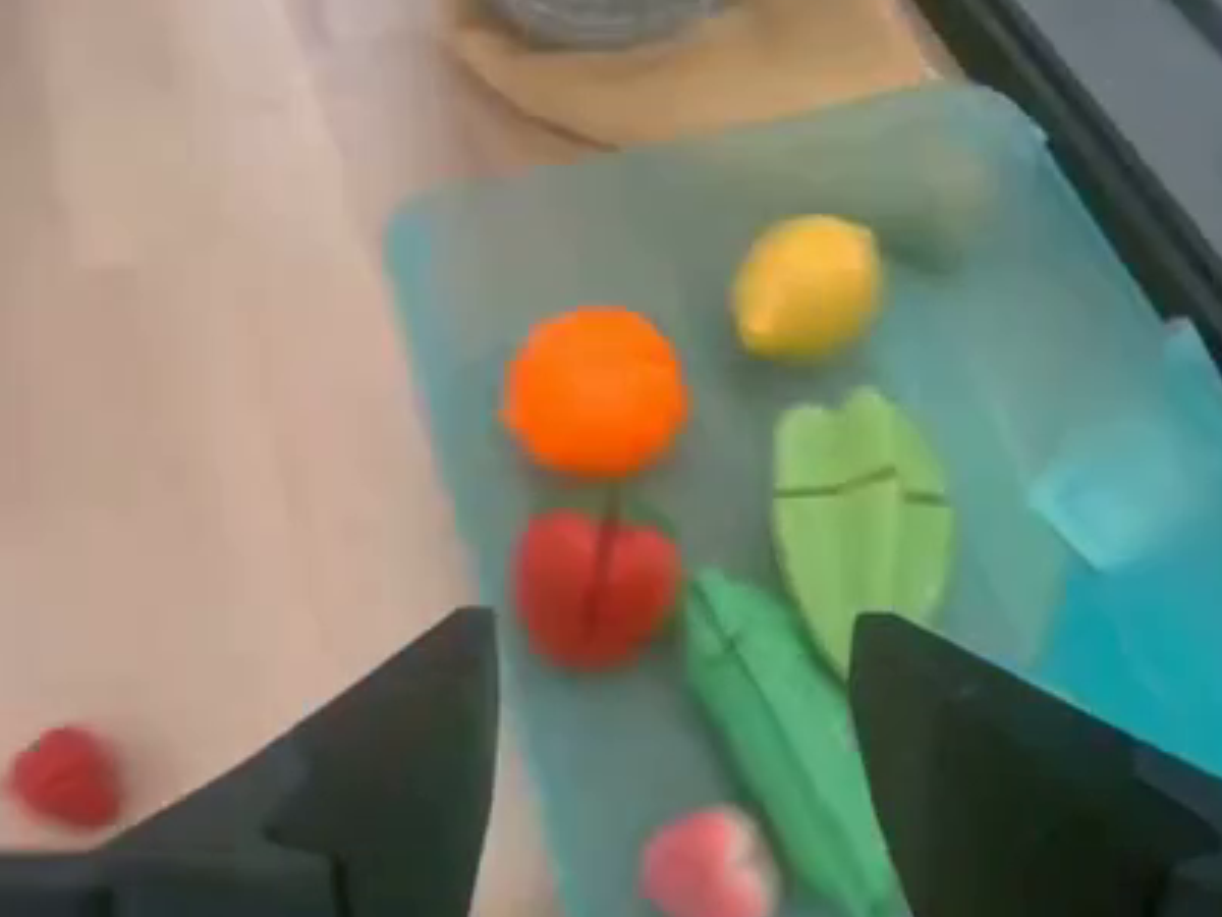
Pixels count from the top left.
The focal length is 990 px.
**If someone behind the camera can't find the orange fruit at x=594, y=389, should I say check to the right or left of the lemon?
A: right
B: left**
B

**If the gripper were directly over the orange fruit at x=594, y=389 but should be over the lemon, which way should it shift to correct the error, left or right?
A: right
B: left**
A

